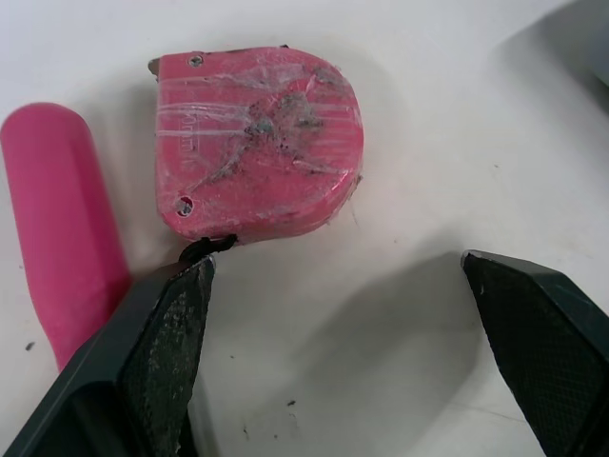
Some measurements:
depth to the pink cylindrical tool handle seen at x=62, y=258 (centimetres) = 8.7
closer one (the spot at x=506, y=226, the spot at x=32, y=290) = spot at x=32, y=290
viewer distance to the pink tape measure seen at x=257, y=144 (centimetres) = 9.3
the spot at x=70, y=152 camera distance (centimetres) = 9.8
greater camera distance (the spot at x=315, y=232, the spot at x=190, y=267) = spot at x=315, y=232
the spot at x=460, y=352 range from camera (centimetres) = 9.8
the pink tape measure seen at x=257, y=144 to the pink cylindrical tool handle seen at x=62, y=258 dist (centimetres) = 5.4
